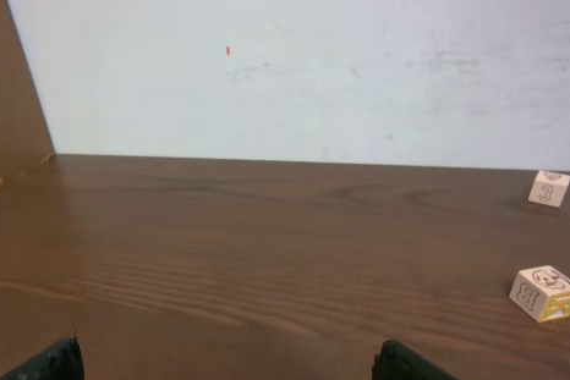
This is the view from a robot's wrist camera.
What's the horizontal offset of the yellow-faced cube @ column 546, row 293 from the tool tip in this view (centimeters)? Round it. 24 cm right, more or less.
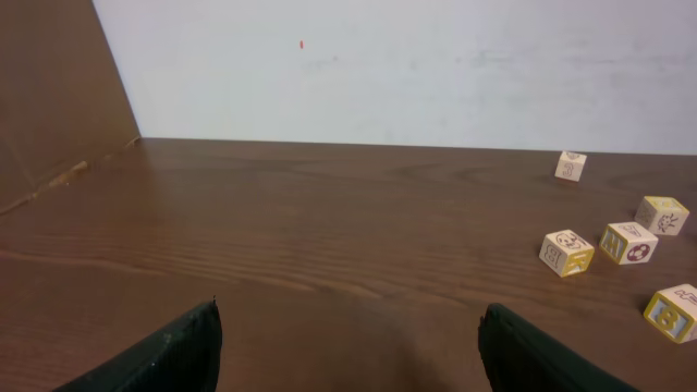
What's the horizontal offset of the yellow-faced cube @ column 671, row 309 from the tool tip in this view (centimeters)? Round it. 24 cm right, more or less.
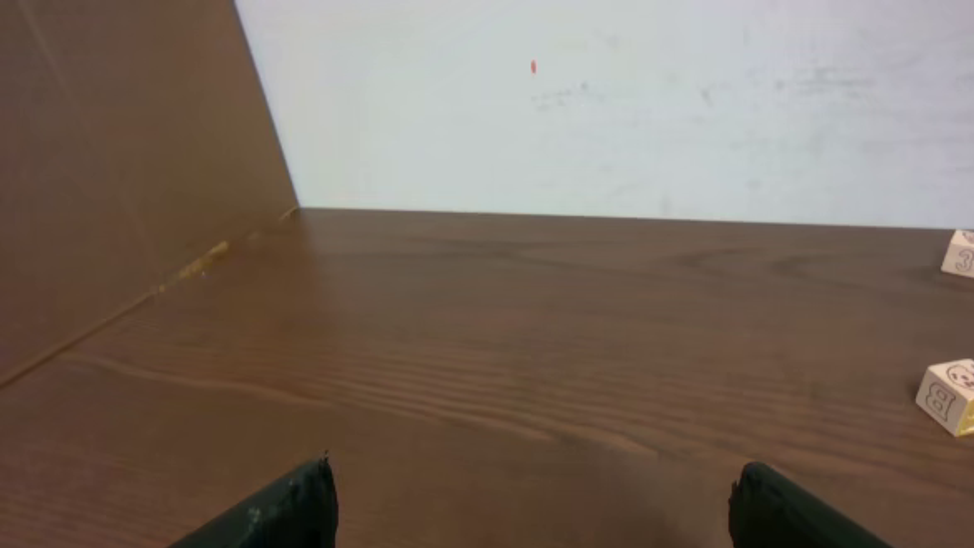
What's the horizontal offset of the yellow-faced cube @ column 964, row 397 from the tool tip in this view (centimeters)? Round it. 24 cm right, more or less.
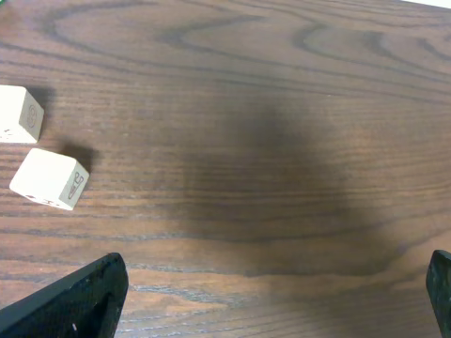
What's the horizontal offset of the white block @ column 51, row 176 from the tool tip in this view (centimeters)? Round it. 15 cm left, more or less.
